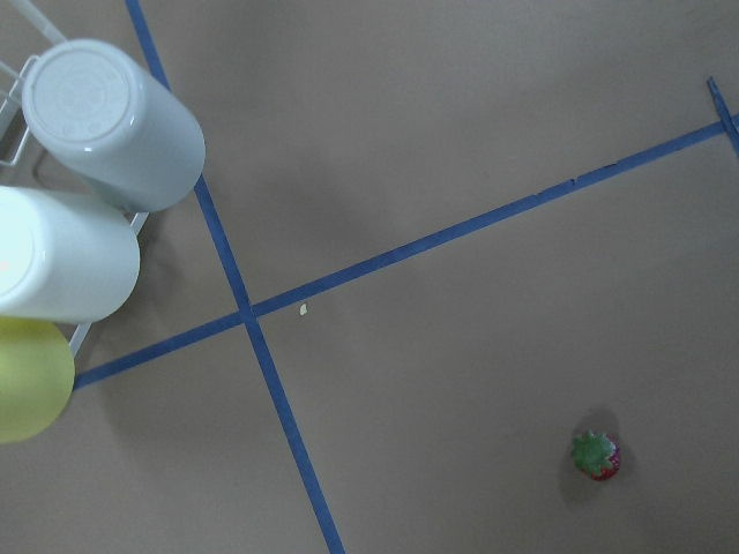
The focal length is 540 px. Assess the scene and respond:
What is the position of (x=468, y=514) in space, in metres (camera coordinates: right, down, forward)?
(0.070, 0.166, 0.380)

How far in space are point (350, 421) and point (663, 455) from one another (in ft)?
0.749

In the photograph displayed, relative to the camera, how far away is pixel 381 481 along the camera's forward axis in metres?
0.381

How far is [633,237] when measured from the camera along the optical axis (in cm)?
40.7

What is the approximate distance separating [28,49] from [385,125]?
27.7 centimetres

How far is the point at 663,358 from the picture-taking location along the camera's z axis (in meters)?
0.397

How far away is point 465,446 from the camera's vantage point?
1.265ft

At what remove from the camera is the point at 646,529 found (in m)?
0.382

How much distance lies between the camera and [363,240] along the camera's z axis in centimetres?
40.1

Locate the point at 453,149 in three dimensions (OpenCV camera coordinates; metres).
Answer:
(0.064, -0.100, 0.411)

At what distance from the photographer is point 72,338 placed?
0.376 m

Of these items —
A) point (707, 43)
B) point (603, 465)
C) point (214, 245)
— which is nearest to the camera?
point (603, 465)

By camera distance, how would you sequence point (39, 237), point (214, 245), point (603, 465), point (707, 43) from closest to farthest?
1. point (39, 237)
2. point (603, 465)
3. point (214, 245)
4. point (707, 43)

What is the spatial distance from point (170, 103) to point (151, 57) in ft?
0.518

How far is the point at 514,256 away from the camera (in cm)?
40.3

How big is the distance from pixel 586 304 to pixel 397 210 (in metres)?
0.157

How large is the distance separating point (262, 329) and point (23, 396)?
157 millimetres

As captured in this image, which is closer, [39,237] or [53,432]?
[39,237]

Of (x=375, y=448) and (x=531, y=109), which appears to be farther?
(x=531, y=109)

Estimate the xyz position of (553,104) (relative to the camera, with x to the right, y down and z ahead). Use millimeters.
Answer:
(143, -137, 418)

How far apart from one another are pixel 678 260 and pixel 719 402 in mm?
109

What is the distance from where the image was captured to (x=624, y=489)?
38.5 centimetres

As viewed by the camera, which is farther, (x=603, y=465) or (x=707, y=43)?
(x=707, y=43)
